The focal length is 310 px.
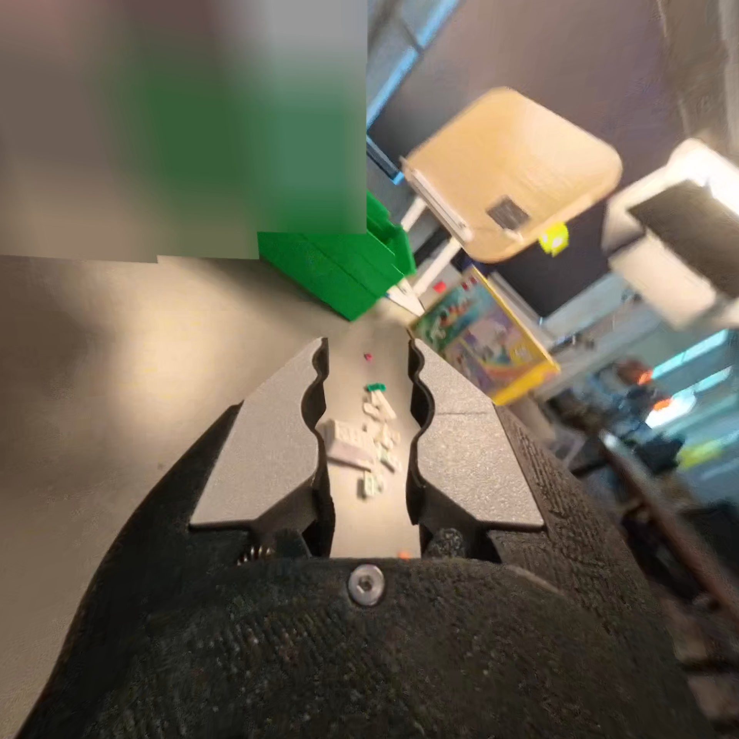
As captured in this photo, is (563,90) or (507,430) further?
(563,90)

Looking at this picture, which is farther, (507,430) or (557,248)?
(557,248)

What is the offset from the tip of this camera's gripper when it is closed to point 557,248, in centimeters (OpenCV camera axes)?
(106.2, -67.0, 159.7)

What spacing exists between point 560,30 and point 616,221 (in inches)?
46.89

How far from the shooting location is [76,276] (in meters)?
0.189

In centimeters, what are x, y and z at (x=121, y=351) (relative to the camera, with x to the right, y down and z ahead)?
(-14.4, -1.0, 17.9)

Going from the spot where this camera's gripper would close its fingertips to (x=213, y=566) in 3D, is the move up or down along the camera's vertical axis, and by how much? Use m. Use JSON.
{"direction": "down", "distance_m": 0.049}

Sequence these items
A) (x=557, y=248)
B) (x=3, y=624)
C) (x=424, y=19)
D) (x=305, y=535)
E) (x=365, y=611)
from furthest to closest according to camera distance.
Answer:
(x=424, y=19)
(x=557, y=248)
(x=305, y=535)
(x=3, y=624)
(x=365, y=611)

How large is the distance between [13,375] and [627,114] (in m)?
2.066

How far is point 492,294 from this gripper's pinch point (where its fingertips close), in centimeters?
34.0

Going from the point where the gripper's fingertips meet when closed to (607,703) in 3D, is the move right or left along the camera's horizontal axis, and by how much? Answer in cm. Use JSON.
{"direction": "right", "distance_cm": 3.0}

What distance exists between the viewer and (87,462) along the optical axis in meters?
0.139

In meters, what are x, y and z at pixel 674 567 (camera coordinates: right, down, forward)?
(1.976, 1.283, 2.009)

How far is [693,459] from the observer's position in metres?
4.242

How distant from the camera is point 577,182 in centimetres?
45.8

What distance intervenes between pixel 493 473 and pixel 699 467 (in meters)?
6.163

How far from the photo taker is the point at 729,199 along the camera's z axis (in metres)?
0.366

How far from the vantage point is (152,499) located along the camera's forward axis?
0.222 feet

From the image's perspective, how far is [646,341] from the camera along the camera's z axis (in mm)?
4488

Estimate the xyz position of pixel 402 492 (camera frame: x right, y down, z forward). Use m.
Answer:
(0.029, 0.106, 0.268)

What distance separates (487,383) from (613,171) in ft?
1.164

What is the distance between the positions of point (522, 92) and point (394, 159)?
1.799ft

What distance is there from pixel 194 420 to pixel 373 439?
14.9 centimetres

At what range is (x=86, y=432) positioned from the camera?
5.74 inches

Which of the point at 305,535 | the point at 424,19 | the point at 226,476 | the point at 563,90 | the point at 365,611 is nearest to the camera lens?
the point at 365,611

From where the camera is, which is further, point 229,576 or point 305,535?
point 305,535

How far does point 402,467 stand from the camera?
11.38 inches
